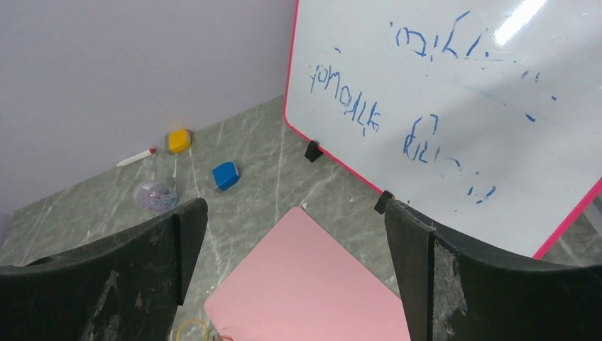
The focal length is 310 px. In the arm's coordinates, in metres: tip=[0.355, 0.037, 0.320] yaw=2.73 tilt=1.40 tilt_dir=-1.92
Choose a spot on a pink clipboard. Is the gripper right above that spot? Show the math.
Pink clipboard: pixel (299, 294)
Where the gripper would land: (382, 293)
Offset right in the picture ≈ -0.116 m
Offset up in the picture ≈ 0.003 m
Picture right, in the arm's axes = (cos(yaw), sin(yaw)) = (cos(2.73), sin(2.73)) = (-0.916, 0.400)
Picture up, in the arm's axes = (-sin(yaw), cos(yaw)) = (-0.400, -0.916)
Move = offset right × picture right + offset up × picture up = -0.116 × (-0.916, 0.400) + 0.003 × (-0.400, -0.916) = (0.105, -0.049) m
New position = tip + move = (0.355, 0.037) + (0.105, -0.049) = (0.460, -0.012) m
Distance to move = √(0.105² + (-0.049)²) = 0.116 m
Lined up (within 0.02 m)? 0.116 ≥ 0.02, so no
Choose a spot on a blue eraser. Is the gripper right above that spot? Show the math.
Blue eraser: pixel (226, 177)
Where the gripper would land: (382, 293)
Offset right in the picture ≈ -0.253 m
Offset up in the picture ≈ 0.204 m
Picture right, in the arm's axes = (cos(yaw), sin(yaw)) = (cos(2.73), sin(2.73)) = (-0.916, 0.400)
Picture up, in the arm's axes = (-sin(yaw), cos(yaw)) = (-0.400, -0.916)
Move = offset right × picture right + offset up × picture up = -0.253 × (-0.916, 0.400) + 0.204 × (-0.400, -0.916) = (0.150, -0.288) m
New position = tip + move = (0.355, 0.037) + (0.150, -0.288) = (0.505, -0.251) m
Distance to move = √(0.150² + (-0.288)²) = 0.325 m
Lined up (within 0.02 m)? 0.325 ≥ 0.02, so no
